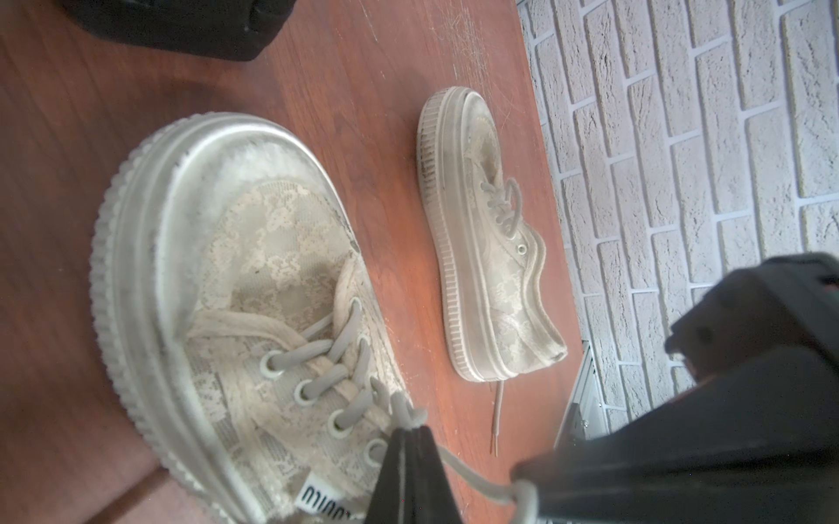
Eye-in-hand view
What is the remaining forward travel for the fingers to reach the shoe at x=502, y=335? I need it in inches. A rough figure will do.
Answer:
5 in
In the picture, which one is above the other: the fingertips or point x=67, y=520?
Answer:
the fingertips
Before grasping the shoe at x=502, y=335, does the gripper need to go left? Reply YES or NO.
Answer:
NO
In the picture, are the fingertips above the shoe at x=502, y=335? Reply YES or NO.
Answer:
NO
